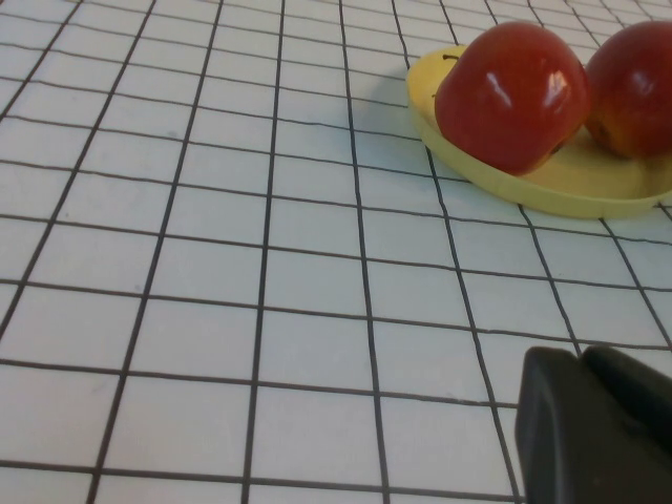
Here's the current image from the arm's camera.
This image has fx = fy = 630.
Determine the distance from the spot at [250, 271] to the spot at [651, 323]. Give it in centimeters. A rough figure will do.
19 cm
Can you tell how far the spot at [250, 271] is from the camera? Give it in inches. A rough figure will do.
11 in
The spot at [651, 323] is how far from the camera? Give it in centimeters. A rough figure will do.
31 cm
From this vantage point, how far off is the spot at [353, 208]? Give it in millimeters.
334 mm
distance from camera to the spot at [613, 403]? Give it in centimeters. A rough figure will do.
9 cm
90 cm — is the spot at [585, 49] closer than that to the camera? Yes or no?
yes
